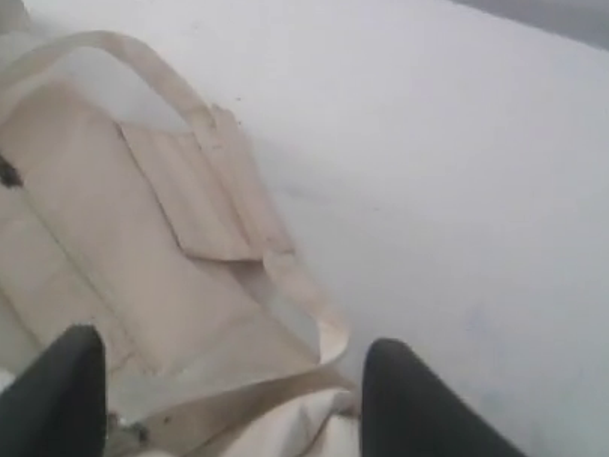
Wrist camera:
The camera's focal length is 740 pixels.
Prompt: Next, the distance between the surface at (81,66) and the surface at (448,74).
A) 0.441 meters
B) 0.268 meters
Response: B)

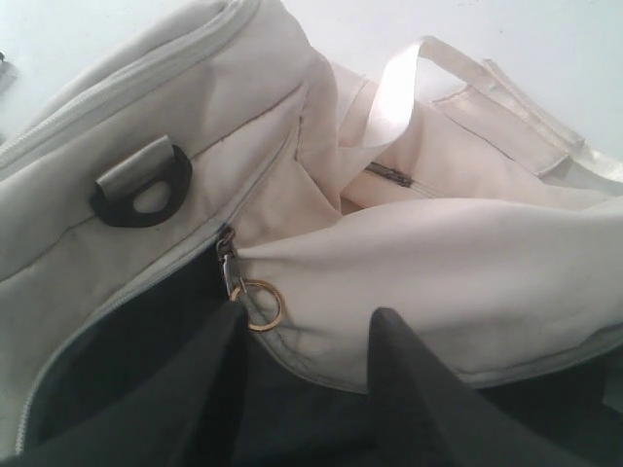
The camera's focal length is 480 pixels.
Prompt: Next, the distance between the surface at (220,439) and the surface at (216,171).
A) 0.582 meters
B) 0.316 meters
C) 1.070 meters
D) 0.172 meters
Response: D)

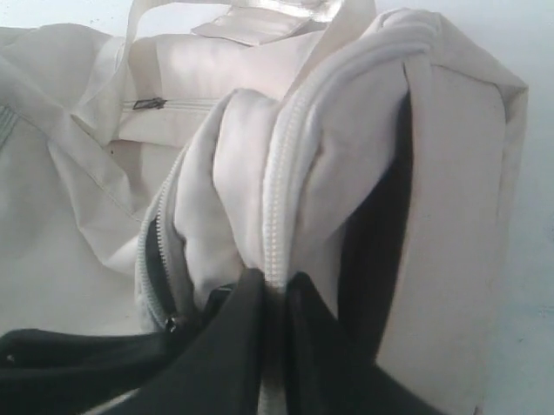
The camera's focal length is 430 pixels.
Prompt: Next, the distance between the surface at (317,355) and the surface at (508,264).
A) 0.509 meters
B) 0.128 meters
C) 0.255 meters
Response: C)

